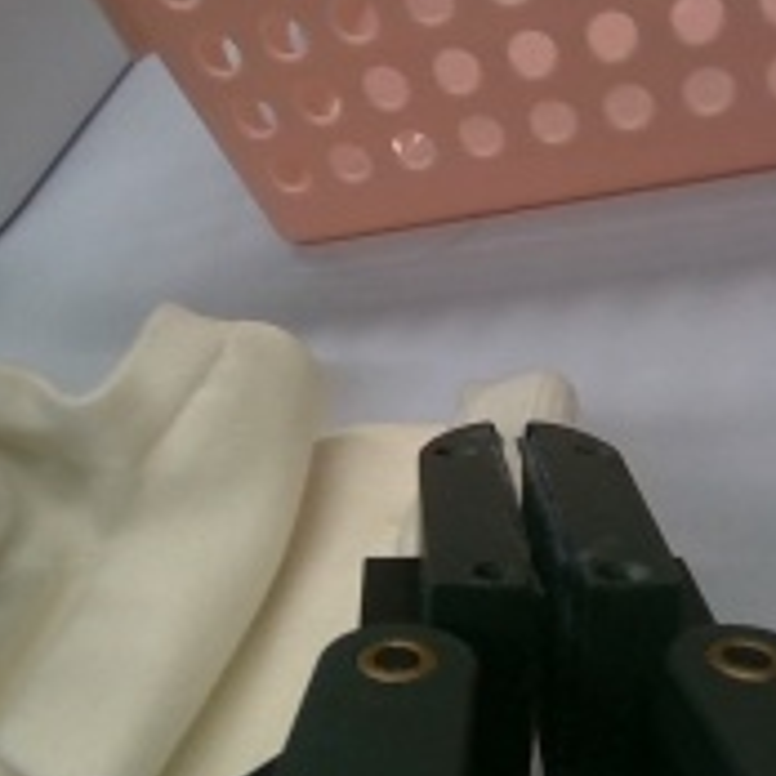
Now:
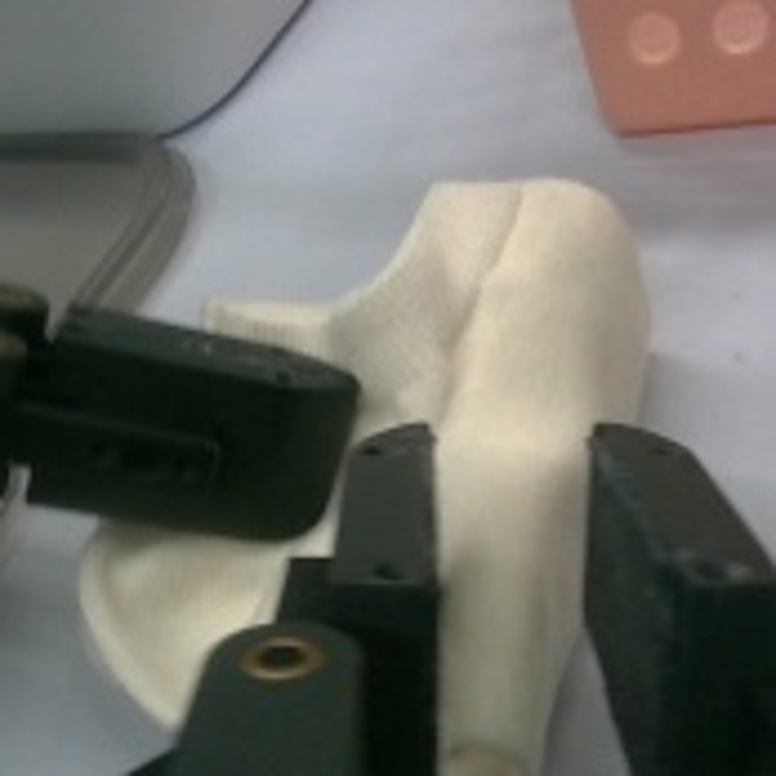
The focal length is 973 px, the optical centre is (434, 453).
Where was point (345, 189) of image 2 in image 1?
[85, 305]
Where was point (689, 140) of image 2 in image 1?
[346, 247]
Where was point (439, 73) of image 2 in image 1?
[171, 195]
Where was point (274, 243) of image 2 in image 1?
[25, 356]
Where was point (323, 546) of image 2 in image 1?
out of view
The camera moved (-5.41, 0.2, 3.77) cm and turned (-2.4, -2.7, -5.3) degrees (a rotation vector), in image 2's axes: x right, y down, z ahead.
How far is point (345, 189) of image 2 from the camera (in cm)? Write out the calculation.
Match in image 1: (85, 305)
Lens distortion: small
Corrected for the turn = (85, 305) rotated by (2.4, 2.7, 5.3) degrees = (150, 236)
Parallax in x = 150 - 345 = -195 px
Pixels from centre = 150 - 434 = -284 px
Depth = (focal length * move right - pixels from centre * move ahead) / parallax = (973 * (-5.41) - (-284) * 3.77) / (-195) = (-5263.93 - (-1070.68)) / (-195) = -4193.25 / (-195) = 21.5 cm
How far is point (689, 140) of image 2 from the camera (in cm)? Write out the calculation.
Match in image 1: (346, 247)
Lens distortion: small
Corrected for the turn = (346, 247) rotated by (2.4, 2.7, 5.3) degrees = (413, 199)
Parallax in x = 413 - 689 = -276 px
Pixels from centre = 413 - 434 = -21 px
Depth = (focal length * move right - pixels from centre * move ahead) / parallax = (973 * (-5.41) - (-21) * 3.77) / (-276) = (-5263.93 - (-79.17)) / (-276) = -5184.76 / (-276) = 18.8 cm
